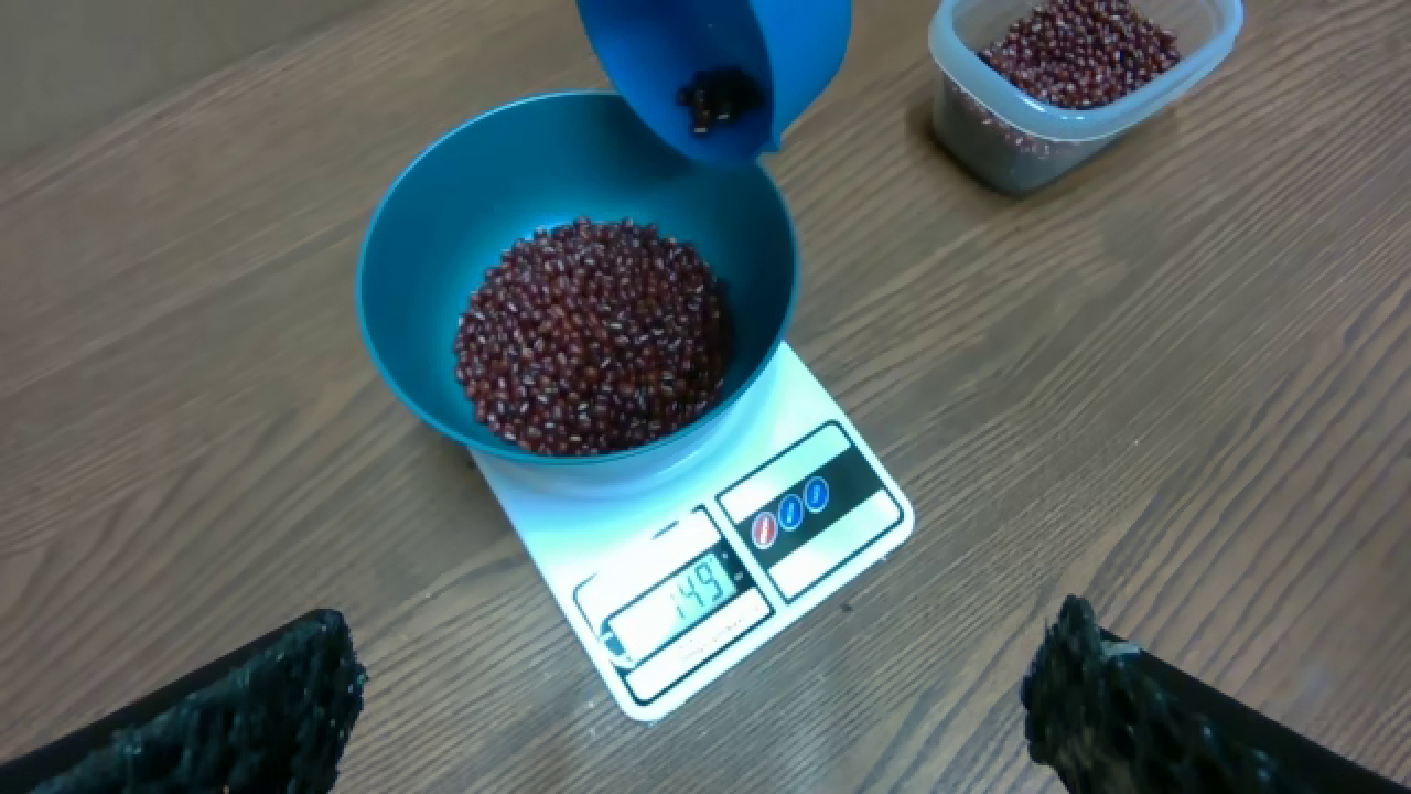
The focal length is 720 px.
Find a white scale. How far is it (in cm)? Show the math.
Pixel: (693, 548)
Opposite edges: (555, 594), (847, 421)
Size in the image = √((847 − 555)² + (594 − 421)²) = 339 px
Physical size ≈ 15.0 cm
Depth = focal length × physical size / size in the image = 720 × 15.0 / 339 = 31.9 cm
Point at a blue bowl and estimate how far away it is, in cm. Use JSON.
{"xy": [556, 157], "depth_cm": 32.4}
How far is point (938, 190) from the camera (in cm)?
41.6
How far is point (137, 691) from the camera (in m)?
0.30
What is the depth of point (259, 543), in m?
0.33
